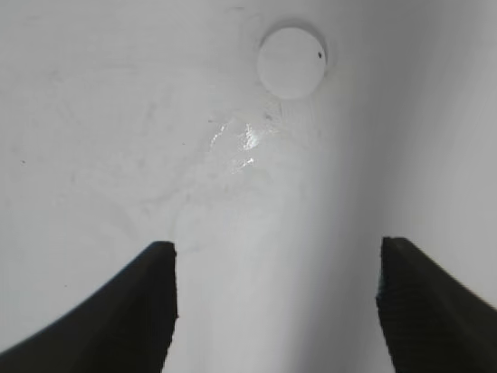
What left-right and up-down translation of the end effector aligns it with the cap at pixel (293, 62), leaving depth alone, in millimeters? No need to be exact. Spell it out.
Twelve millimetres to the right, then twenty-nine millimetres up.
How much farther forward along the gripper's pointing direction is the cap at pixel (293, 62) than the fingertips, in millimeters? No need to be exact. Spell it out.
One hundred fifty-seven millimetres.
